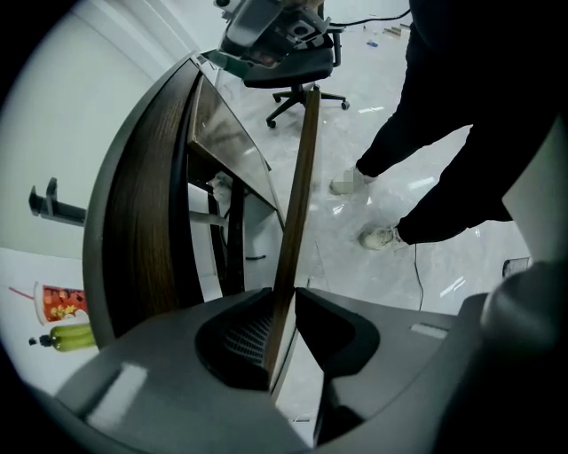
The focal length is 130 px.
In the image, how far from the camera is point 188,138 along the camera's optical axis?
0.555ft

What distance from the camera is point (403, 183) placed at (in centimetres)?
66.0

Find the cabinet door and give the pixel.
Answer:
(299, 168)

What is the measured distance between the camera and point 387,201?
686 mm

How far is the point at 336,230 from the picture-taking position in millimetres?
759

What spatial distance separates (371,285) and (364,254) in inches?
7.93

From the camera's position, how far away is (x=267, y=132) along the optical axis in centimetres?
107.9

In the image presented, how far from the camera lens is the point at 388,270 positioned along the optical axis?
648 millimetres

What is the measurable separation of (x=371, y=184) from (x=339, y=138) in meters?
0.428

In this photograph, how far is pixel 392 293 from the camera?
60.8 centimetres

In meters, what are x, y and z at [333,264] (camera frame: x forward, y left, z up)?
(0.734, -0.297, -0.229)

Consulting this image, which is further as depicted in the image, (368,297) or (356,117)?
(356,117)

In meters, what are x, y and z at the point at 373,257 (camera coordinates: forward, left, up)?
(0.685, -0.531, -0.188)

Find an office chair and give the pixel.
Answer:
[297,66]

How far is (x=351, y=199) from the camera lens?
2.484ft

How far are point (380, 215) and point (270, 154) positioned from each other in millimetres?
912

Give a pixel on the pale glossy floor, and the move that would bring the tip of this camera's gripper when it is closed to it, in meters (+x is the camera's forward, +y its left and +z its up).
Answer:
(354, 267), offset (0.597, -0.413, -0.191)

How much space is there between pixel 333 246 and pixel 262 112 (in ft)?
4.852

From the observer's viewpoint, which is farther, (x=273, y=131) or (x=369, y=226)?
(x=273, y=131)

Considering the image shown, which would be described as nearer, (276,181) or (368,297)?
(368,297)
